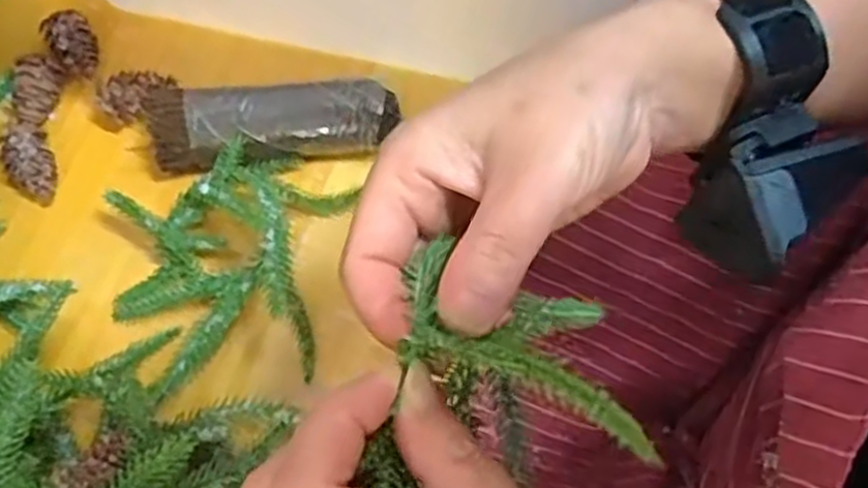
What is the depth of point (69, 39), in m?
0.380
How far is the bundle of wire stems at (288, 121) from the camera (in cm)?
37.5
